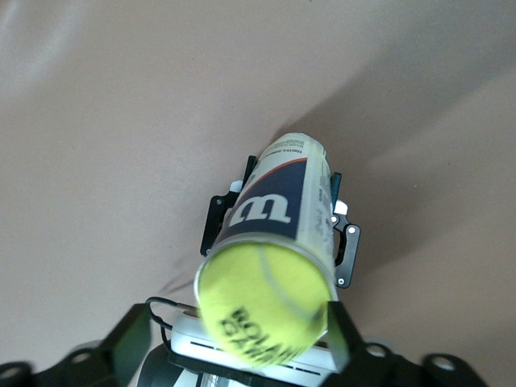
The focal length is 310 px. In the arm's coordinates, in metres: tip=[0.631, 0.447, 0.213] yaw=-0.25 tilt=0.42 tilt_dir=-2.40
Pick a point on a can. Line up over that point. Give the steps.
Can: pixel (282, 209)
Going straight down, the gripper lands at: (239, 308)
Offset right in the image ~ 0.017 m
Offset up in the image ~ 0.044 m
Image right, in the arm's axes = (cos(yaw), sin(yaw)) = (cos(-0.25), sin(-0.25)) = (0.969, -0.247)
Image up, in the arm's axes = (-sin(yaw), cos(yaw)) = (0.247, 0.969)
Move = offset right * image right + offset up * image up = 0.017 * (0.969, -0.247) + 0.044 * (0.247, 0.969) = (0.027, 0.038) m
Target = tip + move = (0.631, 0.447) + (0.027, 0.038) = (0.658, 0.485) m
Distance to move = sqrt(0.027**2 + 0.038**2) = 0.047 m
Already lined up (within 0.02 m)? 0.047 >= 0.02, so no
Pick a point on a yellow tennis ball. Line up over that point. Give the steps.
Yellow tennis ball: pixel (264, 296)
Going straight down, the gripper lands at: (239, 308)
Offset right in the image ~ 0.015 m
Offset up in the image ~ 0.022 m
Image right, in the arm's axes = (cos(yaw), sin(yaw)) = (cos(-0.25), sin(-0.25)) = (0.969, -0.247)
Image up, in the arm's axes = (-sin(yaw), cos(yaw)) = (0.247, 0.969)
Move = offset right * image right + offset up * image up = 0.015 * (0.969, -0.247) + 0.022 * (0.247, 0.969) = (0.020, 0.018) m
Target = tip + move = (0.631, 0.447) + (0.020, 0.018) = (0.651, 0.465) m
Distance to move = sqrt(0.020**2 + 0.018**2) = 0.027 m
Already lined up (within 0.02 m)? 0.027 >= 0.02, so no
